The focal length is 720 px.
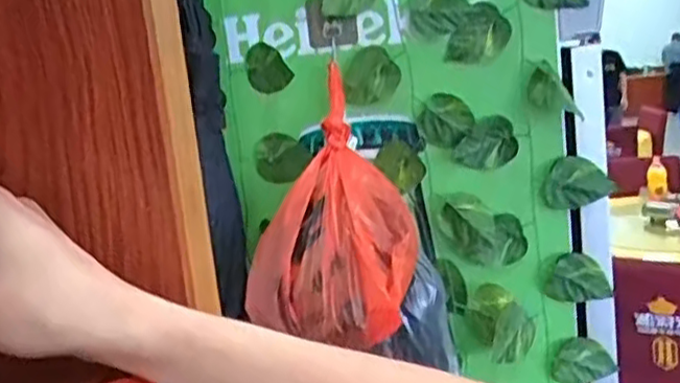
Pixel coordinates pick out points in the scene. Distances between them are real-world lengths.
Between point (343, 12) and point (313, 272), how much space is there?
33.8 cm

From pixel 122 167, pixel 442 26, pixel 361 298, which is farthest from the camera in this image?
pixel 442 26

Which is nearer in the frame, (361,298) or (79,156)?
(79,156)

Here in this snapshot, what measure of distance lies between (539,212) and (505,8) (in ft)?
0.863

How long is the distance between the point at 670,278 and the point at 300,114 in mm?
1666

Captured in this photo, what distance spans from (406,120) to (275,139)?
17.7cm

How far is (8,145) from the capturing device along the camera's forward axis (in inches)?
16.34

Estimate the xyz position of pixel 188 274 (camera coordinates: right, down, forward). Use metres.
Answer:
(-0.089, 0.049, 0.424)

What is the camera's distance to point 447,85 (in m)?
0.908

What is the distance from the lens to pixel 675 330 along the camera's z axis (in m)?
2.368

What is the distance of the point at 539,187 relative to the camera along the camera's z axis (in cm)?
92.7

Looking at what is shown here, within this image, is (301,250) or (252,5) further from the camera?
(252,5)

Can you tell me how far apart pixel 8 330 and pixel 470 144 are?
26.86 inches

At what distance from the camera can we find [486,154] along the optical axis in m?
0.928

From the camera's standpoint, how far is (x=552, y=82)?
35.53 inches

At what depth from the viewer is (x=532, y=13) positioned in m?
0.877

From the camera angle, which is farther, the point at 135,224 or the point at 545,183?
the point at 545,183

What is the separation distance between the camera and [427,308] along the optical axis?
90.2cm

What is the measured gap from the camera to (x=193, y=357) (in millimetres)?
348

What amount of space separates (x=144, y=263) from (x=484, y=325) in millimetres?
648

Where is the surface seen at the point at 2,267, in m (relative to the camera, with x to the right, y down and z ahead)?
(-0.160, 0.036, 0.343)

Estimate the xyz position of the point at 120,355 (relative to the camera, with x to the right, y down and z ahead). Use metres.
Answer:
(-0.104, 0.077, 0.343)

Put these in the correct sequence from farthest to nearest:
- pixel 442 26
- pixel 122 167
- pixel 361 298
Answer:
1. pixel 442 26
2. pixel 361 298
3. pixel 122 167
